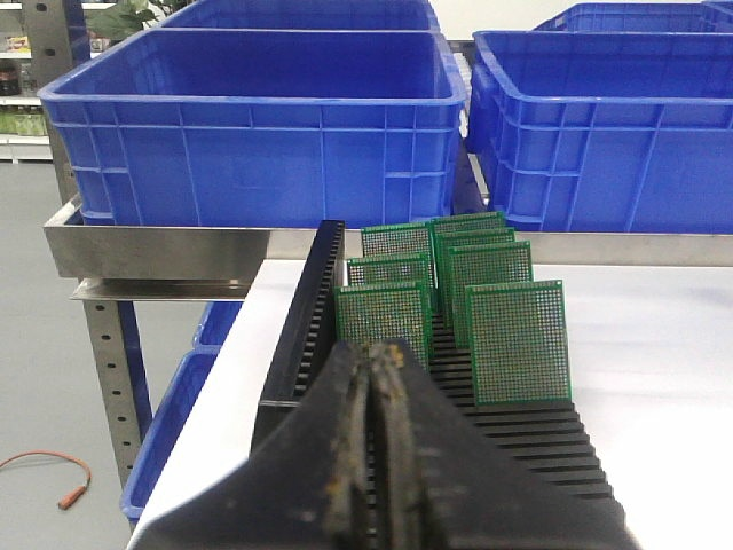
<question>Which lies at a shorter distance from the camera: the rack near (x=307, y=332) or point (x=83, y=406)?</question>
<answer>Looks like the rack near (x=307, y=332).</answer>
